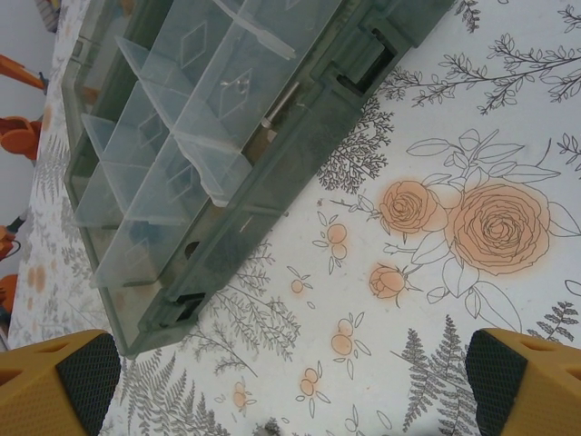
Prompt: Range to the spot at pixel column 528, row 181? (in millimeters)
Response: 147 mm

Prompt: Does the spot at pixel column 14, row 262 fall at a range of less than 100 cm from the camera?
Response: yep

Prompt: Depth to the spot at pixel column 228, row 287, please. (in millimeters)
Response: 258 mm

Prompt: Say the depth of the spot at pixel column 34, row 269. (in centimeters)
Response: 52.6 cm

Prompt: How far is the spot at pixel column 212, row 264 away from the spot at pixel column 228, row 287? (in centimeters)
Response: 4.2 cm

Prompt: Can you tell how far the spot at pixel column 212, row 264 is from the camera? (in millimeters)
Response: 222 mm

